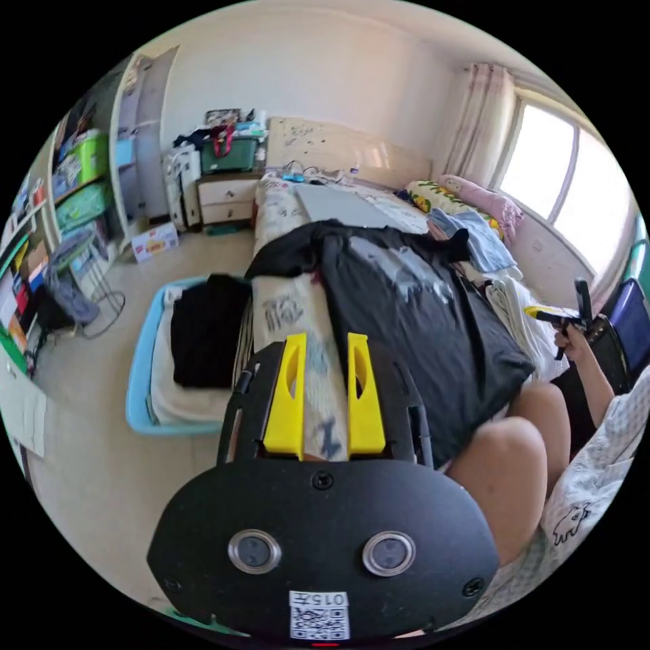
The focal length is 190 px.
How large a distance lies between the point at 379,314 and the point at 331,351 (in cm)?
12.5

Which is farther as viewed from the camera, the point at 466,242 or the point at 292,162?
the point at 292,162

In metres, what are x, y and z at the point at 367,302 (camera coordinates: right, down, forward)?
(0.079, -0.054, 0.365)

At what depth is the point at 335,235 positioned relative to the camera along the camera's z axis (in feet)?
1.789

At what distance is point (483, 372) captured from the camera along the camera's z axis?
306 mm

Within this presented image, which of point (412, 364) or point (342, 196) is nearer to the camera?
point (412, 364)

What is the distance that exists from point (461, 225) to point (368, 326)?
0.787 m

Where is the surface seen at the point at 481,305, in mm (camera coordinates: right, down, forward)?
(507, -80, 496)

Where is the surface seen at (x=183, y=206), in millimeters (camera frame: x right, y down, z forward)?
(-1380, -1180, 1265)

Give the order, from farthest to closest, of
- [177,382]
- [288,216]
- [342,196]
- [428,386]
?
1. [342,196]
2. [288,216]
3. [177,382]
4. [428,386]

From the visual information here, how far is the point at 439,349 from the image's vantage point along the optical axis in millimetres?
320

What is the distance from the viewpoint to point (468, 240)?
0.618 m

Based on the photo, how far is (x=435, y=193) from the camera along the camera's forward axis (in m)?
1.396

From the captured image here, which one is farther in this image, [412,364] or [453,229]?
[453,229]

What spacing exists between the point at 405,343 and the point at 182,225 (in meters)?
2.151

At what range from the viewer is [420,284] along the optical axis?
0.464 meters

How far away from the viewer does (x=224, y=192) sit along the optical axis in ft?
4.113

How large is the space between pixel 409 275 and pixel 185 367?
67.8 centimetres

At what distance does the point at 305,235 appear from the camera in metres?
0.525

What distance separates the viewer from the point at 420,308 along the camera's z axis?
390mm

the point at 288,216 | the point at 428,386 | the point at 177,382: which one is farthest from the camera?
the point at 288,216

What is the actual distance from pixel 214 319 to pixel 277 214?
537 millimetres

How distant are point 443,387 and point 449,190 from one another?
2.166m
